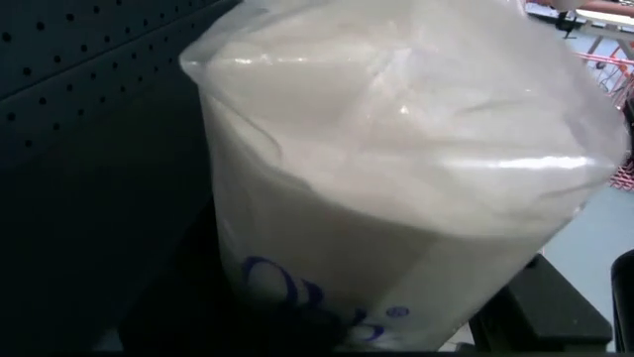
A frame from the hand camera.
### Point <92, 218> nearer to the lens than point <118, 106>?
yes

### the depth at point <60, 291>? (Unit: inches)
7.9 in

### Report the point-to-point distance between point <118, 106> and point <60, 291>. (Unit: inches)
7.9 in

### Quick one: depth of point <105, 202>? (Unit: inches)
9.8 in

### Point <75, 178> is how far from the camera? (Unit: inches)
10.3 in

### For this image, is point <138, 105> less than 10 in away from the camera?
no

